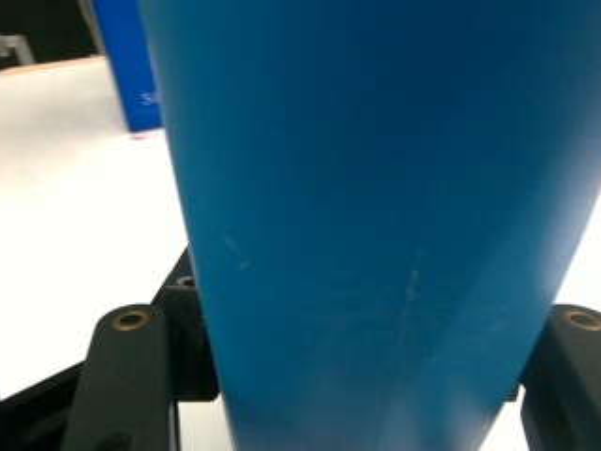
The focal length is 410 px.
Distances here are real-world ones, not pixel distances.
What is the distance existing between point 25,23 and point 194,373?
78.88 inches

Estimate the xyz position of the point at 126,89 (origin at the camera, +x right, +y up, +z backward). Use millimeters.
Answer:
(-150, 118, -348)

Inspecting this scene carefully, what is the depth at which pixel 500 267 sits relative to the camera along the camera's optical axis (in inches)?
1.93

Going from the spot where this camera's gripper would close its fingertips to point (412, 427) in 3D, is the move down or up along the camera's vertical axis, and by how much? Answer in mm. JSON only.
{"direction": "down", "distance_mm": 27}

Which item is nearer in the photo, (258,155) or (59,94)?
(258,155)

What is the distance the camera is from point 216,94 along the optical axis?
0.130 feet

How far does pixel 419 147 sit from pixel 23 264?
0.28m

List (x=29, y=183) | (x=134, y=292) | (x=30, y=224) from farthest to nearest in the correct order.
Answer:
1. (x=29, y=183)
2. (x=30, y=224)
3. (x=134, y=292)

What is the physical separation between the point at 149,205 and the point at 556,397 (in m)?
0.28

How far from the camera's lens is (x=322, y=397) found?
0.207 feet

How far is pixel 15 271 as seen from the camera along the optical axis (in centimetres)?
24.4

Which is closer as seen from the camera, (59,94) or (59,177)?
(59,177)

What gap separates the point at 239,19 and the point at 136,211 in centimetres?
27.9

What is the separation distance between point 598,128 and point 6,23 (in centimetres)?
207.4

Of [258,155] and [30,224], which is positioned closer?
[258,155]

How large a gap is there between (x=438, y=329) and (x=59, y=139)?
401 mm

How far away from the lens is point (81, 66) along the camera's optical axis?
0.50m

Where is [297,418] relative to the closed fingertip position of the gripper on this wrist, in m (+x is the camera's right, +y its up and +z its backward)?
(-0.007, -0.026, 0.045)

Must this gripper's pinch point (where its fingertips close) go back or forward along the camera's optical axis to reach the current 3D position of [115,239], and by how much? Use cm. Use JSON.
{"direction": "forward", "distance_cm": 15.4}

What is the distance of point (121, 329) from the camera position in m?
0.07

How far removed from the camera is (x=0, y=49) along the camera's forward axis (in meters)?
1.63

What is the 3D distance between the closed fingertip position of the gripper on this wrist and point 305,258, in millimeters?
65

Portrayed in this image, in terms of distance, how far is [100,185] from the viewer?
1.025ft

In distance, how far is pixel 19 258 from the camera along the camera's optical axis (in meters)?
0.25

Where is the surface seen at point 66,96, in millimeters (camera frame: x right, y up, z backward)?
(-254, 140, -435)

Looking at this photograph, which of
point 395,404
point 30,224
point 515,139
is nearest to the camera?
point 515,139

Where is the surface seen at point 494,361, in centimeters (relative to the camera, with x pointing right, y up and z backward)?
(2.9, -2.1, -6.2)
